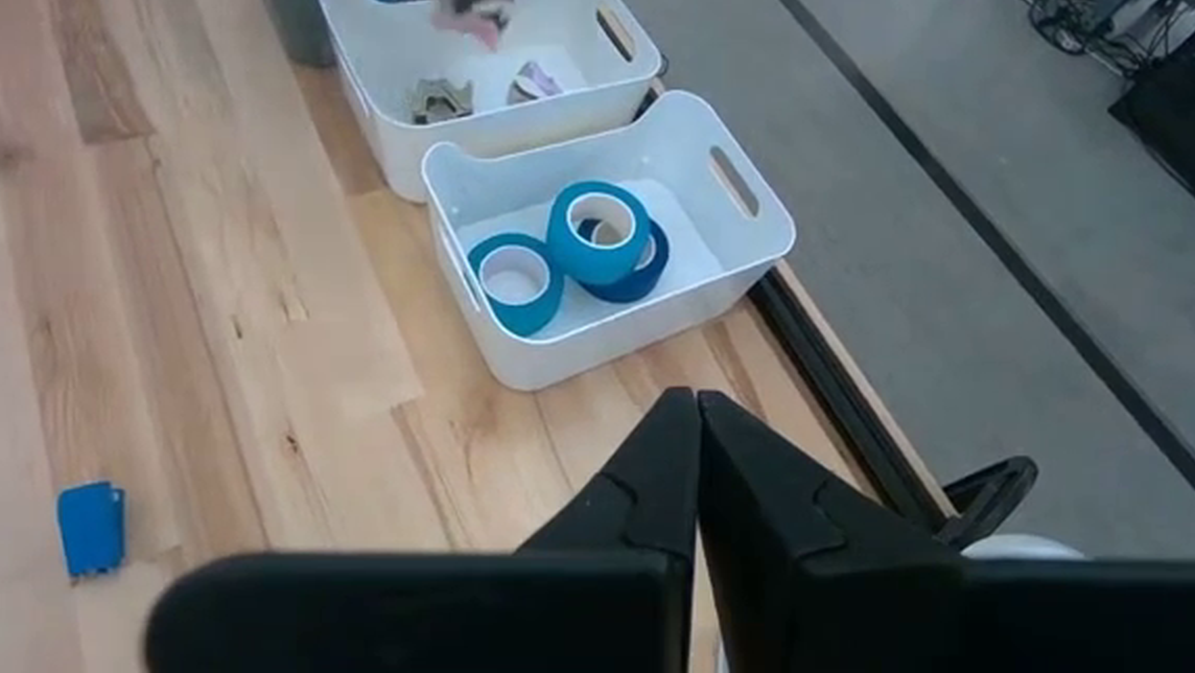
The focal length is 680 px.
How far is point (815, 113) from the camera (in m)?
1.939
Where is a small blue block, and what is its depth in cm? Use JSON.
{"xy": [90, 506], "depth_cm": 30.5}
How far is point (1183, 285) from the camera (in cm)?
192.8
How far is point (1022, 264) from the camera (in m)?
1.810
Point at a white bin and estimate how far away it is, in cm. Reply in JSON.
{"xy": [669, 157], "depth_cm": 48.3}
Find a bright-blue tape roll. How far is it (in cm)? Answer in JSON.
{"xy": [521, 279], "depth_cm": 42.3}
